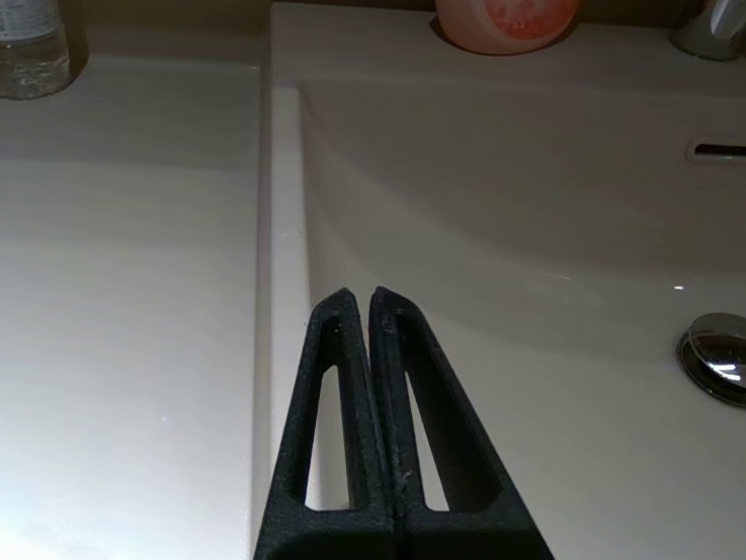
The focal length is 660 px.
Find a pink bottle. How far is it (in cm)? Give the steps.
Pixel: (508, 6)
Endpoints: (437, 11), (575, 11)
Apparent size = 575 - 437 = 138 px
Real size ≈ 9.2 cm
Depth = focal length * real size / apparent size = 660 * 9.2 / 138 = 44.0 cm
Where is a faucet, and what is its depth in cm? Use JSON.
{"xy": [711, 36], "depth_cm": 44.2}
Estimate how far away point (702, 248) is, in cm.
46.3
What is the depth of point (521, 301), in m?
0.443
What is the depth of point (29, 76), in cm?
44.9
